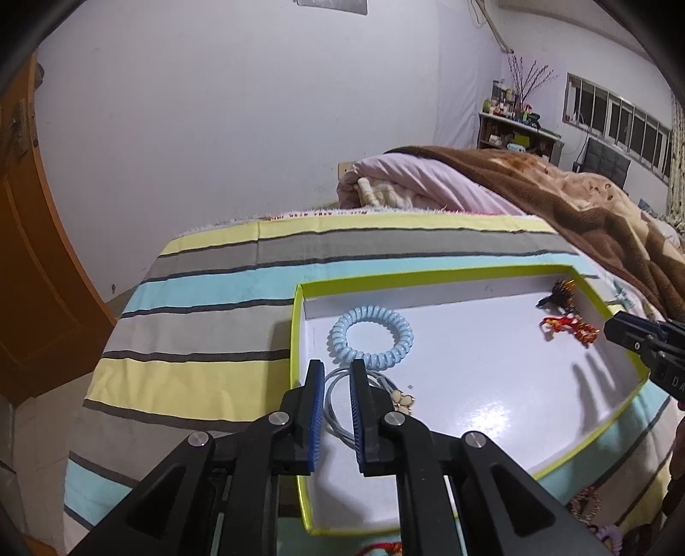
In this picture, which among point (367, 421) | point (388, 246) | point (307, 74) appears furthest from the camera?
point (307, 74)

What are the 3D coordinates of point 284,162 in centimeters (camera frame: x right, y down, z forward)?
(-25.3, -62.6, 107.2)

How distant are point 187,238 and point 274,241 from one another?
0.133 metres

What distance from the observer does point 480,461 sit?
54 mm

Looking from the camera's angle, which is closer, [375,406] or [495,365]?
[375,406]

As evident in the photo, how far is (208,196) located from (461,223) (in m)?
1.029

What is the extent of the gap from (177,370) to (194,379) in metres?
0.019

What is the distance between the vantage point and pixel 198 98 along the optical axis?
676 millimetres

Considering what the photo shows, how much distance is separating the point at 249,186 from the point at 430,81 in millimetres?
1336

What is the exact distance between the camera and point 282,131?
3.186 feet

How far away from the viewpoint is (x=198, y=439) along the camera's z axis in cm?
6.3

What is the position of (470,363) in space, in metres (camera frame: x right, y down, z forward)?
(0.091, 0.045, 0.162)

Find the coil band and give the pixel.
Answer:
[371, 338]

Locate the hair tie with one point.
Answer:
(338,400)

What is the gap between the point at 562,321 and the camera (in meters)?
0.170

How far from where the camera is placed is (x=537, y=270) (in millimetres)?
197

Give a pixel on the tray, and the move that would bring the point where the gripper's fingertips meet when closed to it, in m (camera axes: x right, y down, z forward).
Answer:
(492, 378), offset (0.105, 0.020, 0.022)

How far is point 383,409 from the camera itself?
85mm

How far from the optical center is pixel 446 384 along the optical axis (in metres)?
0.152

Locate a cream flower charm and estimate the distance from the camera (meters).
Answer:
(403,401), 0.135 meters

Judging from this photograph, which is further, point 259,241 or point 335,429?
point 259,241
